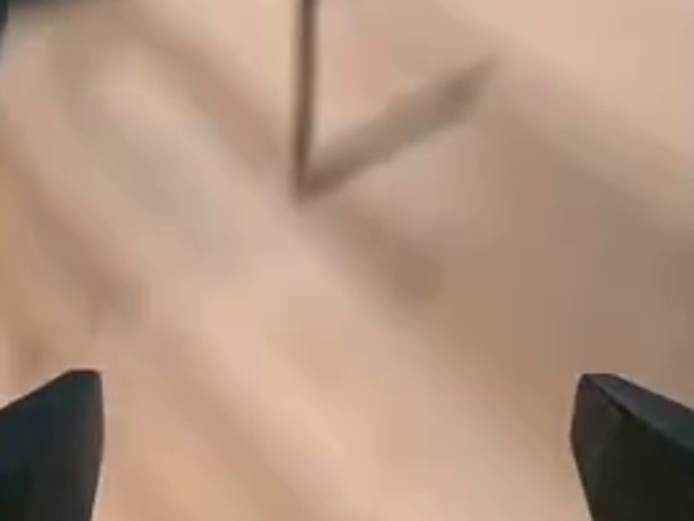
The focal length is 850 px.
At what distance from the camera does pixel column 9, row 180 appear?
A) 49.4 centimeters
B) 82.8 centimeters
A) 49.4 centimeters

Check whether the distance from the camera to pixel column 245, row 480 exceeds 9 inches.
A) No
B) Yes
B) Yes

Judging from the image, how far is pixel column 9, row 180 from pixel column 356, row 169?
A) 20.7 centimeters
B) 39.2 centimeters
A) 20.7 centimeters

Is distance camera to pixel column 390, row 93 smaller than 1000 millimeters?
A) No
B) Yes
B) Yes

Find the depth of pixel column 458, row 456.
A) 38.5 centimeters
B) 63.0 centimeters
A) 38.5 centimeters

